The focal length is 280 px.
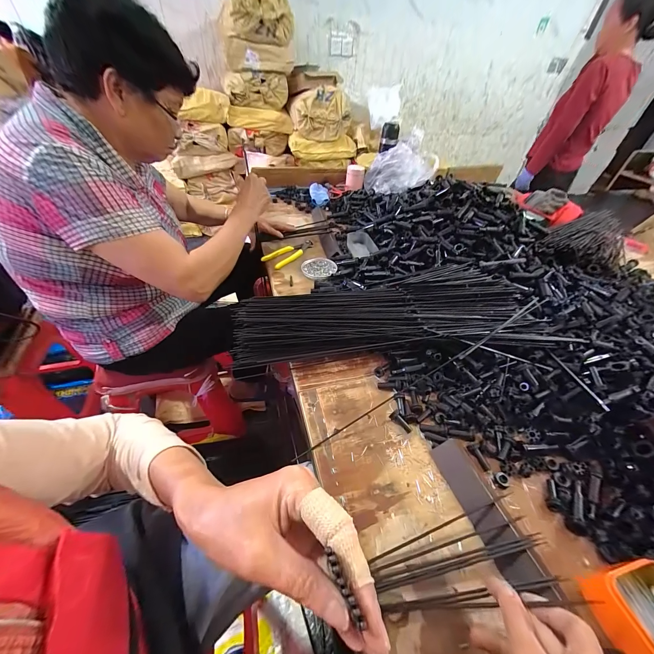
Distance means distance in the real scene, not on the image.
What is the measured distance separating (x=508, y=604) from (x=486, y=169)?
4.862 feet

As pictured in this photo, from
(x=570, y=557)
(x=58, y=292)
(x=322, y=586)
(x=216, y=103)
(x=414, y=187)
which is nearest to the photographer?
(x=322, y=586)

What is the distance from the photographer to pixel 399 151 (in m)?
0.93

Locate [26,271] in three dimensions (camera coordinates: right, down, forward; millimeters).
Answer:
(-595, -110, 551)

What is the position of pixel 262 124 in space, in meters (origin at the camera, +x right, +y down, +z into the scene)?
(-0.438, -1.382, 1.894)

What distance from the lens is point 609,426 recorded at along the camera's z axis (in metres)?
0.41

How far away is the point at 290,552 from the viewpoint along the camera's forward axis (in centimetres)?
17.4

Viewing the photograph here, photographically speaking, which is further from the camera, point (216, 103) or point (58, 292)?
point (216, 103)

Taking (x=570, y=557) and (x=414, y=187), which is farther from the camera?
(x=414, y=187)

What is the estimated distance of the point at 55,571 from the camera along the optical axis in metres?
0.18

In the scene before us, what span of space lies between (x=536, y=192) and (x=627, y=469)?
3.478ft

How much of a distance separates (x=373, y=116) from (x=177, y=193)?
4.944ft

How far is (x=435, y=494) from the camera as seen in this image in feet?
1.20

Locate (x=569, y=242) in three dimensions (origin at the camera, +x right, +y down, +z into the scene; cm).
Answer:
(66.1, -23.0, 75.8)

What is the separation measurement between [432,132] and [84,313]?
260.1cm

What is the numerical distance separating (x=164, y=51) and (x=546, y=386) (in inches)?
35.71

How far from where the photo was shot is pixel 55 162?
445mm

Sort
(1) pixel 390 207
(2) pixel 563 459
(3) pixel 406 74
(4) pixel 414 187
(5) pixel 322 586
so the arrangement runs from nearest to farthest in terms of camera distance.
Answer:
(5) pixel 322 586
(2) pixel 563 459
(1) pixel 390 207
(4) pixel 414 187
(3) pixel 406 74

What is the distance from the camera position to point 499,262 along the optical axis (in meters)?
0.67

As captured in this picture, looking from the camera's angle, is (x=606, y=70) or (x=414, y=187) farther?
(x=606, y=70)

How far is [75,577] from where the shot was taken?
18.6 centimetres

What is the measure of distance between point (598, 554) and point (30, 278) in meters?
1.01

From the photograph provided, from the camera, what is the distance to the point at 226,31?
1.56 meters
